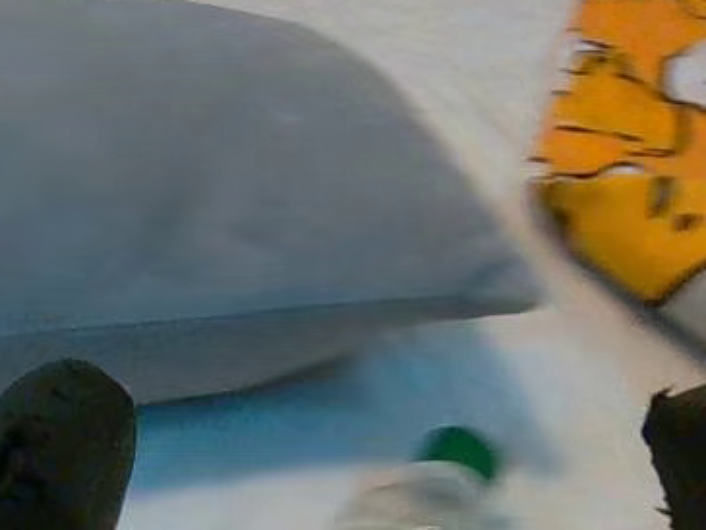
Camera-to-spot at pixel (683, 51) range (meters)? 0.616
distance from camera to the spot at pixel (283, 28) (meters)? 0.329
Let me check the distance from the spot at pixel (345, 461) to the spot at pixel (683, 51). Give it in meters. 0.466
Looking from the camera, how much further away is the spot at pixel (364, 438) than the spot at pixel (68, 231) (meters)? 0.077
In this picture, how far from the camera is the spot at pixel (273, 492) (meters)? 0.291
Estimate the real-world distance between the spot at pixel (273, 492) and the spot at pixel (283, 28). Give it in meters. 0.185
